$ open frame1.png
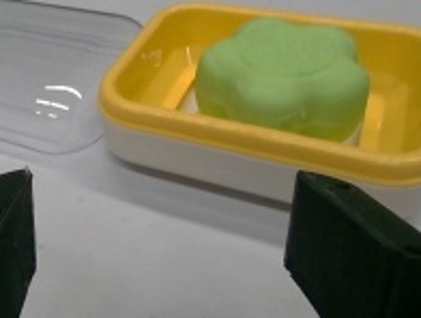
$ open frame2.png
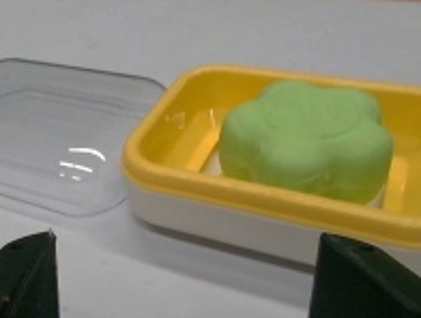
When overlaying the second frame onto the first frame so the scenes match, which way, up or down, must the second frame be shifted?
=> Up.
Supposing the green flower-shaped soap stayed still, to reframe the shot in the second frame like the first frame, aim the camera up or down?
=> Down.
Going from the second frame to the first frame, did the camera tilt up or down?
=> Down.
